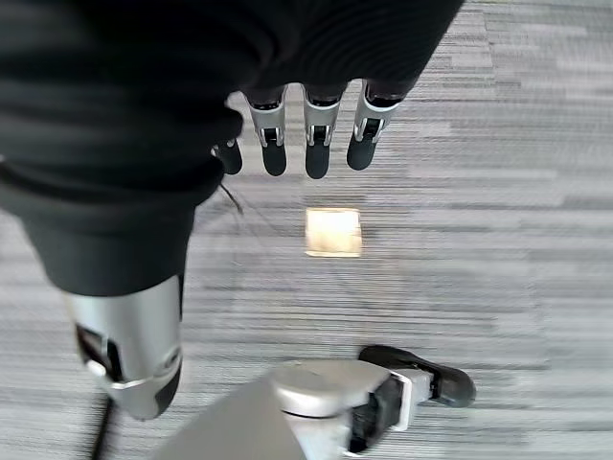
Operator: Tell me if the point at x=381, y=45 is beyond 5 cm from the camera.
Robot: yes
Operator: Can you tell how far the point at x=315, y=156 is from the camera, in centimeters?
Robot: Roughly 18.4 cm.
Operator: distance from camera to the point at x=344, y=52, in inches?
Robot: Roughly 2.9 in from the viewpoint.
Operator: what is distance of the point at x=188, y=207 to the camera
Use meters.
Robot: Roughly 0.075 m from the viewpoint.
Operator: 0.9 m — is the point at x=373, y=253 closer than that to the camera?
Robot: yes
